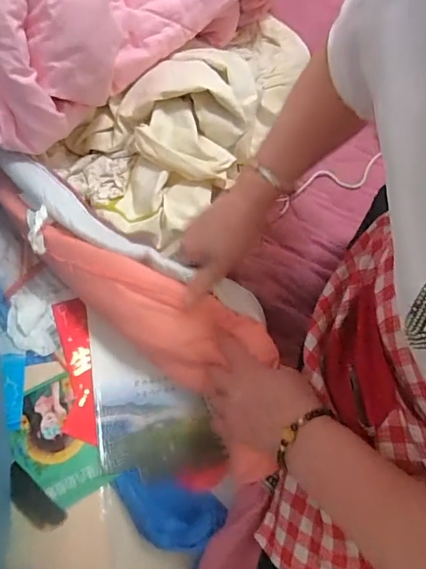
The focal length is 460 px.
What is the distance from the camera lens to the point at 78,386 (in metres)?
0.562

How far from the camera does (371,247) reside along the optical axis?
0.436m

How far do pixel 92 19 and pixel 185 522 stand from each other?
52.3cm

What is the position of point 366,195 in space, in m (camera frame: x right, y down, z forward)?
(0.222, -0.130, 0.667)

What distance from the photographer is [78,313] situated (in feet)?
1.969

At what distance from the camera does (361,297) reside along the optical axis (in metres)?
0.425

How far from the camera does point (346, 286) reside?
43.9cm

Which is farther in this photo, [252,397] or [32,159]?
[32,159]

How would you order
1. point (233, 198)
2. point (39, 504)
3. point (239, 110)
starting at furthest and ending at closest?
point (239, 110) > point (39, 504) > point (233, 198)

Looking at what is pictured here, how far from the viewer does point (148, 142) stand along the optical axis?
0.560m

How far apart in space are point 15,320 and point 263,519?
0.371m

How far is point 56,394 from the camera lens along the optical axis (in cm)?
55.7

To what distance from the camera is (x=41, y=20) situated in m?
0.435

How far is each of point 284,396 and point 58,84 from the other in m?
0.394

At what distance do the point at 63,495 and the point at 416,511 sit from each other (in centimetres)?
36.3

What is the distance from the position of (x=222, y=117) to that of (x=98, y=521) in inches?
19.49

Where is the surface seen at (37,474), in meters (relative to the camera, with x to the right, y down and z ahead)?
(-0.194, 0.210, 0.513)

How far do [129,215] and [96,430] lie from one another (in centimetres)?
26.6

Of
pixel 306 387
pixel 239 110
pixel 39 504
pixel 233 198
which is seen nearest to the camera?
pixel 306 387

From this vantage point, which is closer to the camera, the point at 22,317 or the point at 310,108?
the point at 310,108

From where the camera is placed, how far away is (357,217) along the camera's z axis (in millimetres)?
658

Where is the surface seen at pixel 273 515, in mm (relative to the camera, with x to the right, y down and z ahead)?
(57, 217, 447)

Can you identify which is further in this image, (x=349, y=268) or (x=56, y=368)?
(x=56, y=368)
